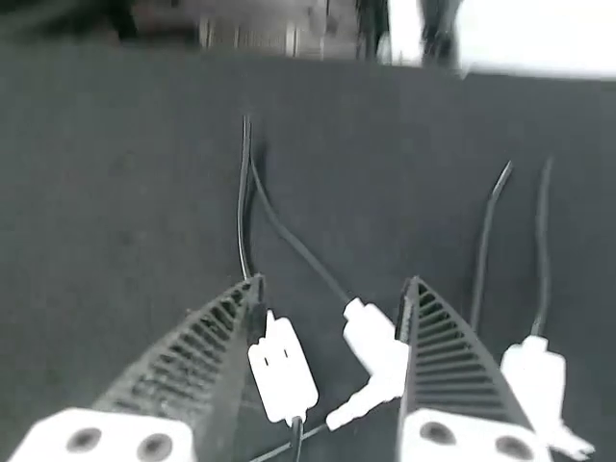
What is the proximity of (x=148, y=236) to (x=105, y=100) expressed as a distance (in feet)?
0.336

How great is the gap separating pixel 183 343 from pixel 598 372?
0.273 metres

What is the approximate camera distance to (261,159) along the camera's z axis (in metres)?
0.294

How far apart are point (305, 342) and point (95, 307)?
12.7cm

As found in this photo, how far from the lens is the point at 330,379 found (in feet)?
0.848

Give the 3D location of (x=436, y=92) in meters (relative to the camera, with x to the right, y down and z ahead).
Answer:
(0.097, -0.095, 0.317)

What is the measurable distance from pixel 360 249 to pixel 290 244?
45 mm

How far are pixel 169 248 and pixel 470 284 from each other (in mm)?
191

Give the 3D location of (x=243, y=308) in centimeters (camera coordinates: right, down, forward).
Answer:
(-1.5, 2.2, 11.4)

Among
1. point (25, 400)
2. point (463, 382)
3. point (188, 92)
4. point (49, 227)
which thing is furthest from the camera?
point (188, 92)

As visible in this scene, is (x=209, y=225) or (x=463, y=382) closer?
(x=463, y=382)

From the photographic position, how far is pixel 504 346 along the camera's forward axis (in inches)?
10.55

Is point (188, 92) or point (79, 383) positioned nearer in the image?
point (79, 383)

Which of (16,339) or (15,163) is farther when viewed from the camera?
(15,163)

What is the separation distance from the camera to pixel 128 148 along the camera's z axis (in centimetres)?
29.1

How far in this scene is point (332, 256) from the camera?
0.279 metres

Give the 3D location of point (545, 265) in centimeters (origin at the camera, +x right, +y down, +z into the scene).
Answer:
(15.5, 2.6, 28.1)

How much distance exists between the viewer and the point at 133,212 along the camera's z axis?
279mm

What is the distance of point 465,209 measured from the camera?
29.1 cm

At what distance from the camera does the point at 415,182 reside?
0.294 meters

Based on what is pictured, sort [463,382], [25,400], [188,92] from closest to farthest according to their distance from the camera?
[463,382], [25,400], [188,92]

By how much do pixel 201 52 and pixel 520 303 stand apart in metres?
0.274

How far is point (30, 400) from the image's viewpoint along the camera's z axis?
247 mm
